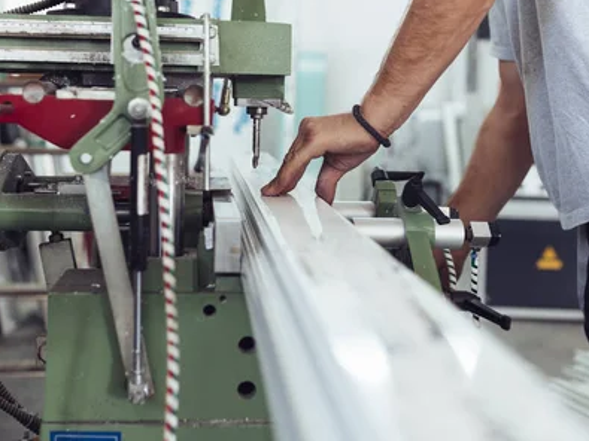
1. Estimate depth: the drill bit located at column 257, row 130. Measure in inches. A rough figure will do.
about 68 inches
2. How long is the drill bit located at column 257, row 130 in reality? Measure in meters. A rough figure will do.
about 0.10 meters
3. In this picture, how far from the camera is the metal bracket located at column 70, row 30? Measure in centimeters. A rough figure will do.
about 148 centimeters
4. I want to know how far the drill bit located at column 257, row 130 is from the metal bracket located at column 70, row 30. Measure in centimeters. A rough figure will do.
about 37 centimeters
